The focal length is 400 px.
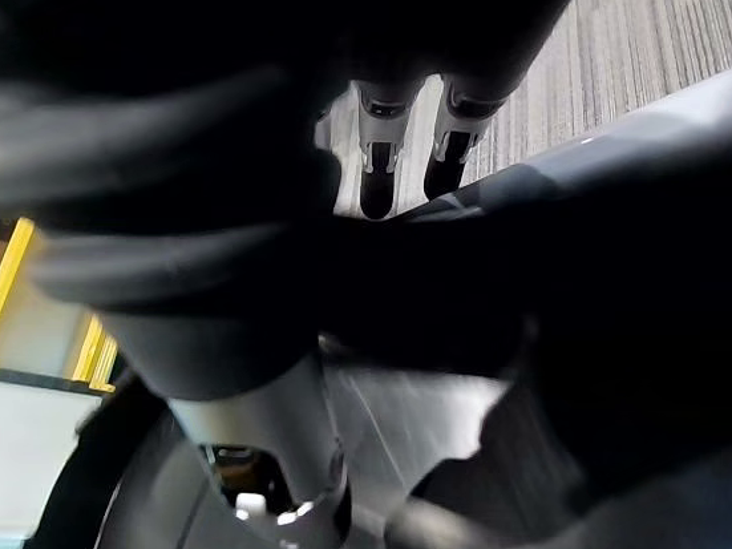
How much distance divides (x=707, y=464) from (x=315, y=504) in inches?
3.75

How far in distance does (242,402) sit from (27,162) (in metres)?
0.04

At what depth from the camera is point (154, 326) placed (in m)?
0.06

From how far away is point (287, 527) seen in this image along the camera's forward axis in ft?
0.25

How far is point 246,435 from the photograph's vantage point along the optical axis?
2.64 inches

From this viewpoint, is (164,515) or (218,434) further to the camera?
(164,515)

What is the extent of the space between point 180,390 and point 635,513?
114 mm

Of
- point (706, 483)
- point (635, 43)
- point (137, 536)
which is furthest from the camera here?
point (635, 43)

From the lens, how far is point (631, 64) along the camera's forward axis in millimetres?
567

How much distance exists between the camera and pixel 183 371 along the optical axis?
0.213 feet

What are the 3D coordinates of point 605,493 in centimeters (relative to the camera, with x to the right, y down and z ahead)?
(6.3, 5.8, 10.8)

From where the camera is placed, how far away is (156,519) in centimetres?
17.4

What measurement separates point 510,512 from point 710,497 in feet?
0.15

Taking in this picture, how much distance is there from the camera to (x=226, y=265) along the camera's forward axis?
0.172ft

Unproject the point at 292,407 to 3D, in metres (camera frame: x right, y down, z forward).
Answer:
(-0.013, 0.023, 0.069)

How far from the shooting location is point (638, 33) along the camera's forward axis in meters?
0.57

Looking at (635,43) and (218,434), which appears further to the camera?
(635,43)

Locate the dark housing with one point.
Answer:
(599, 254)
